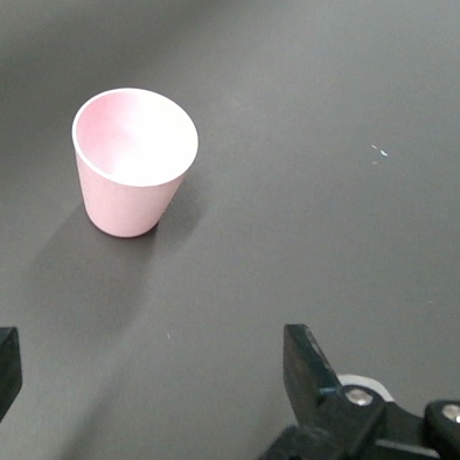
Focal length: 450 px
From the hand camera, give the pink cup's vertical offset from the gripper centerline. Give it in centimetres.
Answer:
up: 8.0
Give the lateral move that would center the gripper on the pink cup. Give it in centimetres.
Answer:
left: 2.2
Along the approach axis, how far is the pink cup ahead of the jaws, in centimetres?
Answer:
16.1
